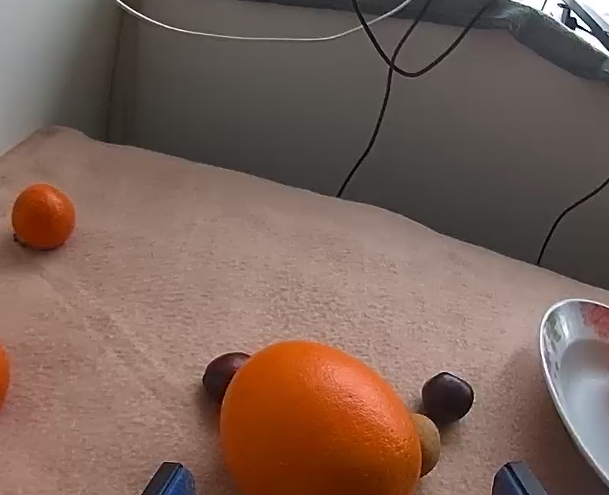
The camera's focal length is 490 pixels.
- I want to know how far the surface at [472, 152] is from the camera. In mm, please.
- About 465 mm
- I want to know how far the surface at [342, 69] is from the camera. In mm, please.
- About 437 mm
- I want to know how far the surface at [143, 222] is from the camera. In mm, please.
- About 280 mm
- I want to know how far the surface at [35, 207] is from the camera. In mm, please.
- About 228 mm
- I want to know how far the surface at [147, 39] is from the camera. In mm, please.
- About 440 mm
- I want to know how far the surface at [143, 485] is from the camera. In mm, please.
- About 154 mm
